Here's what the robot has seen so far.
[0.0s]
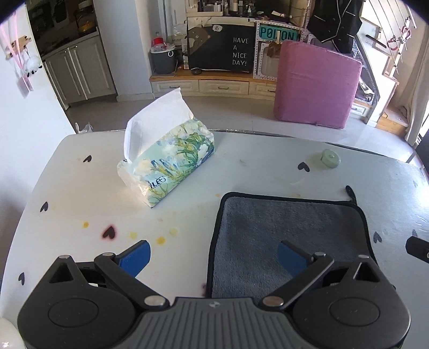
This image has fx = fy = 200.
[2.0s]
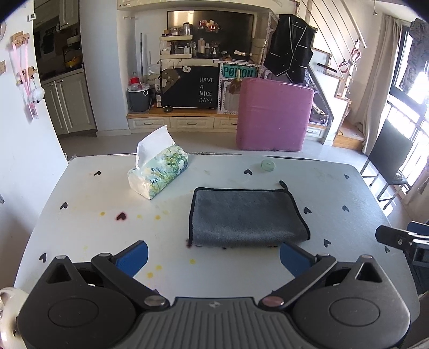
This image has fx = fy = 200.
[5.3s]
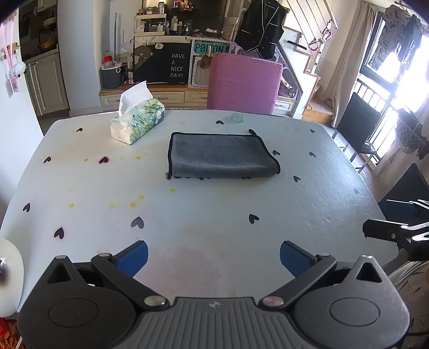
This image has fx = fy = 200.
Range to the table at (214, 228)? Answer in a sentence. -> It's about 1.4 feet away.
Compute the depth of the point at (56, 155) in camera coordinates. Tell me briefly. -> Around 1.5 feet.
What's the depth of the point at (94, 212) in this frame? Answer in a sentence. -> I'd estimate 1.3 feet.
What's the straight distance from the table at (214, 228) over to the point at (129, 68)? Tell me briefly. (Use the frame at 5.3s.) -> Somewhere around 7.3 feet.
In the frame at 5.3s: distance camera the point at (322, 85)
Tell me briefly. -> 8.1 feet or so.
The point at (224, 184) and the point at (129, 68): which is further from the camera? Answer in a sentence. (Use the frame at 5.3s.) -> The point at (129, 68) is more distant.
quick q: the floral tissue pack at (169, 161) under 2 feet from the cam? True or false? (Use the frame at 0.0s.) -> True.
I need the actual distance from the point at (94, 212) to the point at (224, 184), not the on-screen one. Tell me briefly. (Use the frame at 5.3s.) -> Roughly 1.0 feet in a straight line.
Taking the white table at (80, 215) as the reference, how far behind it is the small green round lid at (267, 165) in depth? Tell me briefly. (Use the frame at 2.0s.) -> Estimated 0.6 feet.
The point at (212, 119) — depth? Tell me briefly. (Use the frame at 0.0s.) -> Approximately 5.3 feet.
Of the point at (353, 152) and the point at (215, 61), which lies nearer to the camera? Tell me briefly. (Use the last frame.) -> The point at (215, 61), it seems.
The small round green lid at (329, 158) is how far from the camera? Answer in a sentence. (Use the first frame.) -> It's roughly 1.3 feet from the lens.
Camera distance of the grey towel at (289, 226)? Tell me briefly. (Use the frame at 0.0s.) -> Depth: 1.0 feet.
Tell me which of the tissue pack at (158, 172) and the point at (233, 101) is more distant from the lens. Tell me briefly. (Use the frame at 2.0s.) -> Probably the point at (233, 101).
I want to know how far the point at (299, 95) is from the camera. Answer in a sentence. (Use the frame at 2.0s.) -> It's roughly 5.4 feet from the lens.
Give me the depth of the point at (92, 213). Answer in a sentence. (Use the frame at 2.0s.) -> It's 1.6 feet away.
